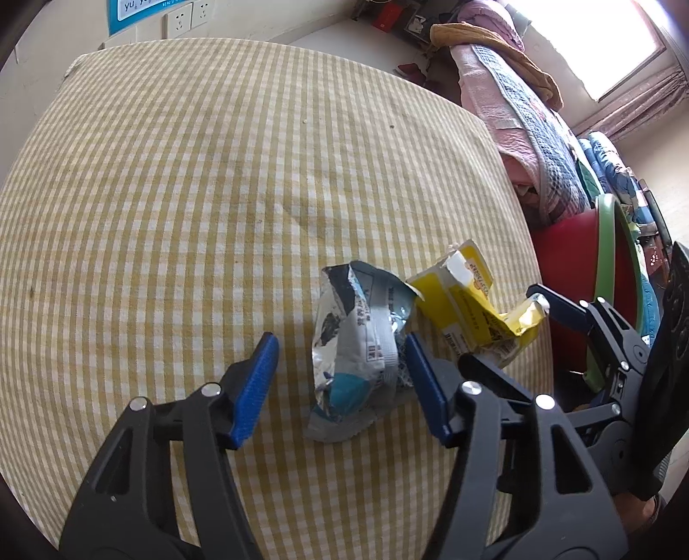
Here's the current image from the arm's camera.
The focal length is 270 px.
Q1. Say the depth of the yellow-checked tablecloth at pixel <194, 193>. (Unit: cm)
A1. 12.9 cm

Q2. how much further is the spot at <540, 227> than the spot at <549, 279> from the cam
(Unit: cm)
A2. 6.6 cm

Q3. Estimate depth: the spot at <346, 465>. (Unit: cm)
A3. 11.5 cm

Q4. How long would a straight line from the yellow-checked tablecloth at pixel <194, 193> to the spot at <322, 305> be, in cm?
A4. 9.6 cm

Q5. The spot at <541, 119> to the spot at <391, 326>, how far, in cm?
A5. 69.3 cm

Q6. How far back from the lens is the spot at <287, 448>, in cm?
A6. 10.9 cm

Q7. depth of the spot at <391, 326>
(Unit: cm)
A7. 11.5 cm

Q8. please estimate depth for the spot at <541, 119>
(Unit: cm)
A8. 43.5 cm

